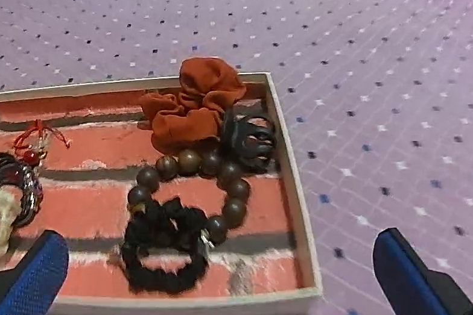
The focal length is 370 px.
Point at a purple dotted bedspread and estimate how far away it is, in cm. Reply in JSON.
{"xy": [443, 117], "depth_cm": 35.3}
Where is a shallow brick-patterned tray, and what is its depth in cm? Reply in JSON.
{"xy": [262, 274], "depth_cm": 24.4}
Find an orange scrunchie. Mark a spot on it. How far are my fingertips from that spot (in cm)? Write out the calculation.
Where the fingertips would meet: at (219, 232), depth: about 12.9 cm
Orange scrunchie: at (181, 119), depth: about 32.8 cm
Forward = object depth - fingertip depth = 32.8 - 12.9 = 19.9 cm
Right of the fingertips: about -3.1 cm
Down from the fingertips: about -4.5 cm
Distance = sqrt(forward^2 + right^2 + down^2) = sqrt(19.9^2 + (-3.1)^2 + (-4.5)^2) = 20.6 cm
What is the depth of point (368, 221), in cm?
26.8
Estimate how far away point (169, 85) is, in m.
0.386
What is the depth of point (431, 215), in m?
0.262
